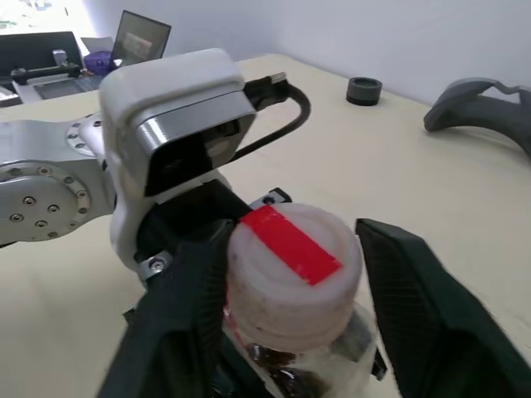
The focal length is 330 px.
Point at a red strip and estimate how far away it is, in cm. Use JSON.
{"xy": [309, 260], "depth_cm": 9.1}
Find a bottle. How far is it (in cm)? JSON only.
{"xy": [295, 321], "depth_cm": 8.5}
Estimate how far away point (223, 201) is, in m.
0.160
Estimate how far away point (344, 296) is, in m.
0.087
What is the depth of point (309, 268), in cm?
8.9
